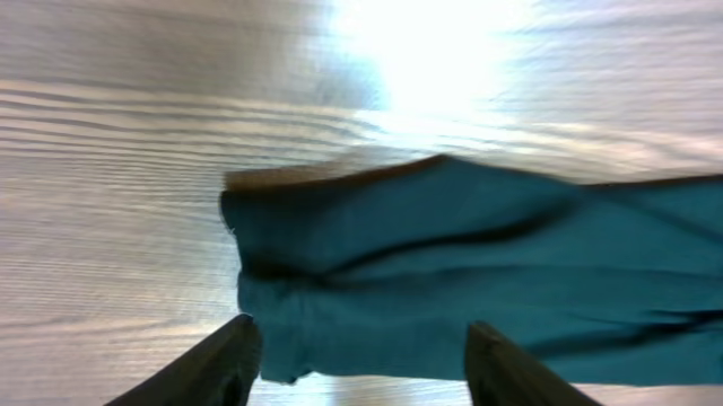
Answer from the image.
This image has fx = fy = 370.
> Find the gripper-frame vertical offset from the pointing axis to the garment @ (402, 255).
6.6 centimetres down.
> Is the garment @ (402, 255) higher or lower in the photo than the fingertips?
Higher.
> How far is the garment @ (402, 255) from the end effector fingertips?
Approximately 15.2 centimetres.
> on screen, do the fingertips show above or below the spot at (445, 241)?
Below.
